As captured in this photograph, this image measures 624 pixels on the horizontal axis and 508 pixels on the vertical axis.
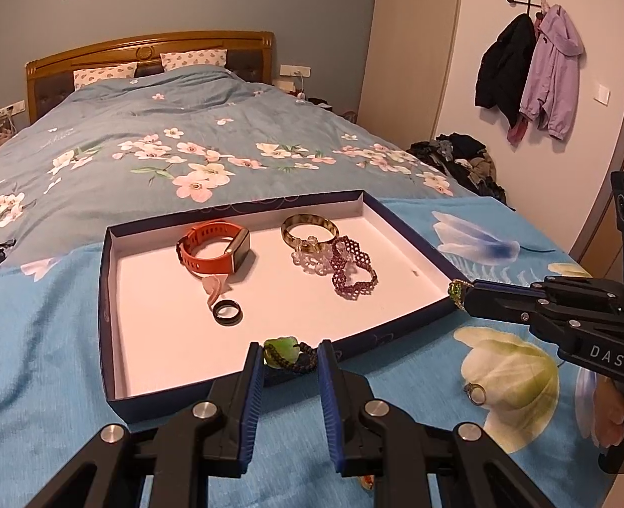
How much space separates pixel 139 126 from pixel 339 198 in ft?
2.461

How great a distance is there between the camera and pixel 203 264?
0.820 feet

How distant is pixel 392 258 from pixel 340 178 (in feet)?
1.320

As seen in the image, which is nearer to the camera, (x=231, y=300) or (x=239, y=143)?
(x=231, y=300)

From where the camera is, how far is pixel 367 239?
0.349 meters

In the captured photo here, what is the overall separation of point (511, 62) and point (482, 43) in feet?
1.235

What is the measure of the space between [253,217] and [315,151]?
0.621m

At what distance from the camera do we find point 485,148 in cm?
152.9

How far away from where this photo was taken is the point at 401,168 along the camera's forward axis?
862mm

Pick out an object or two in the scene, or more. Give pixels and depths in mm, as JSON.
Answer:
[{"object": "shallow navy cardboard tray", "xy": [406, 235], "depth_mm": 332}]

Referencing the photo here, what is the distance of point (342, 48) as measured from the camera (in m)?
2.166

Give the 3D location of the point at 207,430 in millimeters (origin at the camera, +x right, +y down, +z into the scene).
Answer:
(-27, 47, 69)

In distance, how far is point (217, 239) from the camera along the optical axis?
0.306 m

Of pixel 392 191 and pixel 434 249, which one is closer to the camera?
pixel 434 249

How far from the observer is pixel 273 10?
1.756 m

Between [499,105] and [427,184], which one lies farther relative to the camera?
[499,105]

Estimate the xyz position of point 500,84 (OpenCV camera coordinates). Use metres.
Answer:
(0.996, -0.890, 1.209)

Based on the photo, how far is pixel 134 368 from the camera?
0.176 metres
